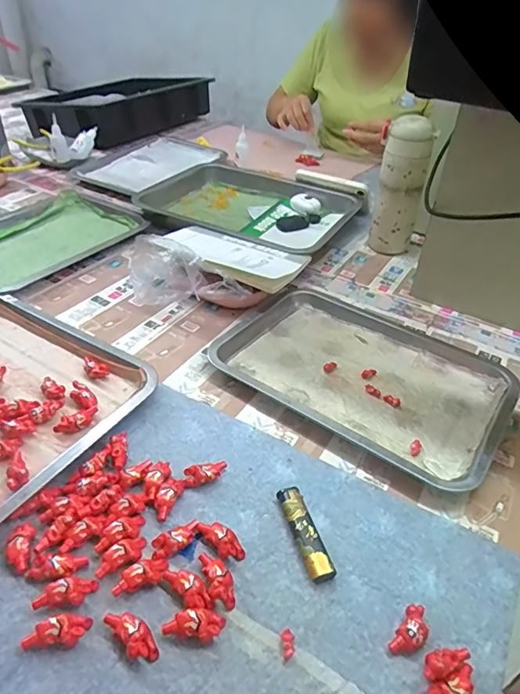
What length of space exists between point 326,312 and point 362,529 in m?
0.315

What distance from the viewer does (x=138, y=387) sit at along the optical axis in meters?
0.499

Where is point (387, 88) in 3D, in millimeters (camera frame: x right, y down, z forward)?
(302, -612, 1120)

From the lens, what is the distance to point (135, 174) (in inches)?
40.34

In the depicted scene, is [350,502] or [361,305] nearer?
[350,502]

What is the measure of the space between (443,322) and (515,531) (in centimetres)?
30.8

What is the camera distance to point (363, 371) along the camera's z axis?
55.0cm

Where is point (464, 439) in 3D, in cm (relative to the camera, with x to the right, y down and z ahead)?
(20.8, 9.4, 48.1)

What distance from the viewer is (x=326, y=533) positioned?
0.393m

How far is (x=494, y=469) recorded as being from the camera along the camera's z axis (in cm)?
45.4

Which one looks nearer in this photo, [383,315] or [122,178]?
[383,315]

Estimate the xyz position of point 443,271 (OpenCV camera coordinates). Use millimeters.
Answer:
(255, -105, 656)

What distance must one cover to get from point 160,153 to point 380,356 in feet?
2.486

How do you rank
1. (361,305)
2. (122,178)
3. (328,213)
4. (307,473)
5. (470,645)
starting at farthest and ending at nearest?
(122,178), (328,213), (361,305), (307,473), (470,645)

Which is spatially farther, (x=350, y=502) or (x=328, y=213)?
(x=328, y=213)

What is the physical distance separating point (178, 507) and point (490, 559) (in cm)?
26.1

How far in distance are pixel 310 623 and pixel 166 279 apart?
0.414m

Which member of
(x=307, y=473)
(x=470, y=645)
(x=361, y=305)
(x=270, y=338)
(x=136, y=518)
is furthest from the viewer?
(x=361, y=305)

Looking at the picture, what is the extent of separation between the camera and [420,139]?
671 millimetres

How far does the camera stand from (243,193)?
0.950 meters

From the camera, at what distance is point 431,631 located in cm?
33.8

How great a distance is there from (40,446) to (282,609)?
0.268 m

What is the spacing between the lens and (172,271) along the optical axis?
1.951ft
